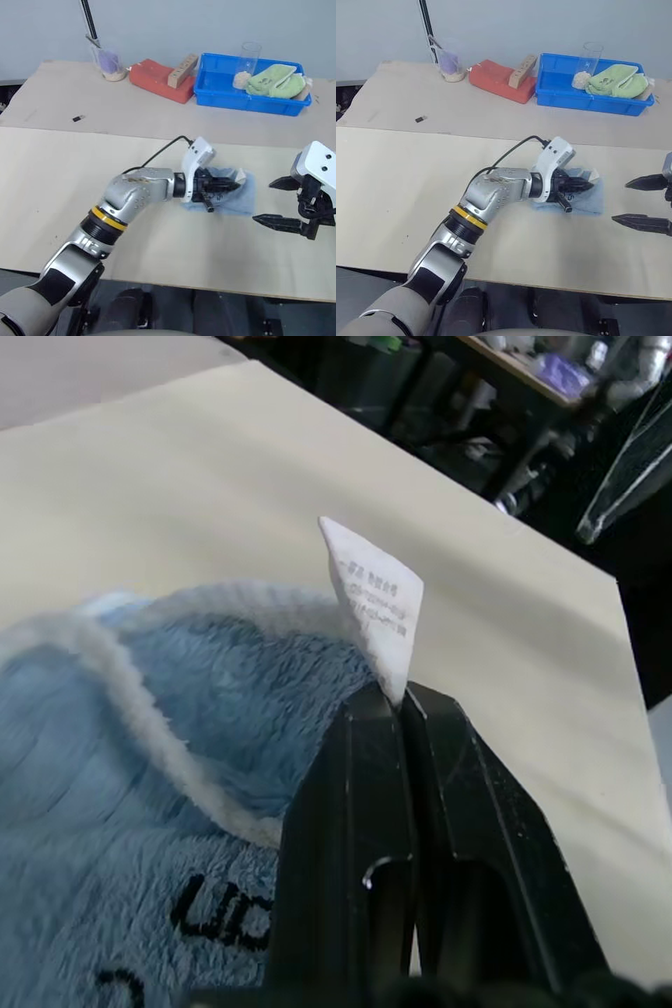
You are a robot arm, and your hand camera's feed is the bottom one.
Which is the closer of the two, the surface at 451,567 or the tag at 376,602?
the tag at 376,602
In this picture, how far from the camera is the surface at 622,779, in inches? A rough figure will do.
Depth: 12 inches.
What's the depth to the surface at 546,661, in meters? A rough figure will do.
It's 0.38 meters away.
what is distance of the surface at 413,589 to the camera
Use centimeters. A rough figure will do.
About 10 centimeters.
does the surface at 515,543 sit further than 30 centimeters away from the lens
Yes.
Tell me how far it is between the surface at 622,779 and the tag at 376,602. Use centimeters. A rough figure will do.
Approximately 28 centimeters.
